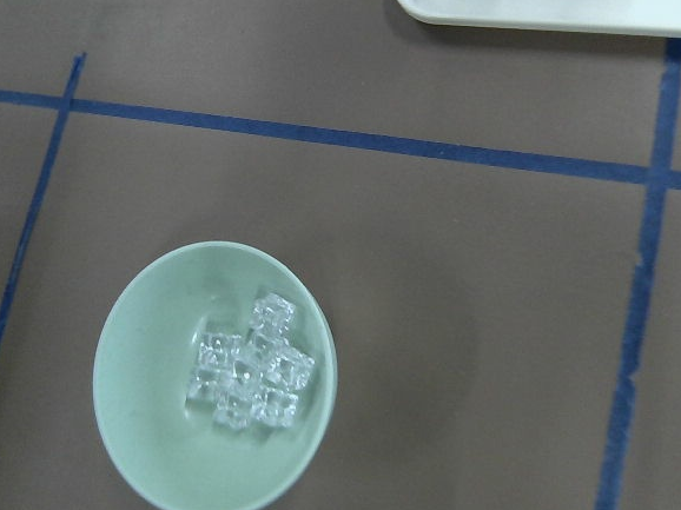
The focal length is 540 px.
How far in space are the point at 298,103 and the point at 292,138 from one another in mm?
24

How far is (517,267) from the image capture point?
0.289 metres

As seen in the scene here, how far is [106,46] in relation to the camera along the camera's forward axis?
0.402m

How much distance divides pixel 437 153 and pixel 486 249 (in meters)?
0.063

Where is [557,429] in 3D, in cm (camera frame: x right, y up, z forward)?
(10.8, -8.7, 27.0)

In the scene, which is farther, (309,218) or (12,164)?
(12,164)

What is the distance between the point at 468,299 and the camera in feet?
0.965

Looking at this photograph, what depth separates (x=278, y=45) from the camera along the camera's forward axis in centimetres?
35.8

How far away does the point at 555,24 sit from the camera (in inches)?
11.66

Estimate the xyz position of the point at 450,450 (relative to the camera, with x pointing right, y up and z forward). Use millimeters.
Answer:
(57, -102, 284)

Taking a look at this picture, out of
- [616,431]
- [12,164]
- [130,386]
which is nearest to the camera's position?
[616,431]

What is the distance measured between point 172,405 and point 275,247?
0.356 ft

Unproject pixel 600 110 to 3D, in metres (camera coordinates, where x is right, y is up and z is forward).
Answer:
(0.140, 0.078, 0.289)

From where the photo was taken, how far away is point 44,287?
1.253ft

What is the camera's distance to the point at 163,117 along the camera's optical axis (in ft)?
1.236

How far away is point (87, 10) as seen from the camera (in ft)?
1.360

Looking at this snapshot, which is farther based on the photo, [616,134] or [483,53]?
[483,53]

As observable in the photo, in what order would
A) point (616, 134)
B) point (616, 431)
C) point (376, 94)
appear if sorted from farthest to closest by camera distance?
point (376, 94)
point (616, 134)
point (616, 431)

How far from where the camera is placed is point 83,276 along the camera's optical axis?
0.374 meters

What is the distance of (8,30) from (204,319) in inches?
12.03

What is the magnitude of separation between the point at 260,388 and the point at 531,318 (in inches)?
6.09

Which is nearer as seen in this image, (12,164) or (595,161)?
(595,161)

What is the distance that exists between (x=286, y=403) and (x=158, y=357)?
79 millimetres
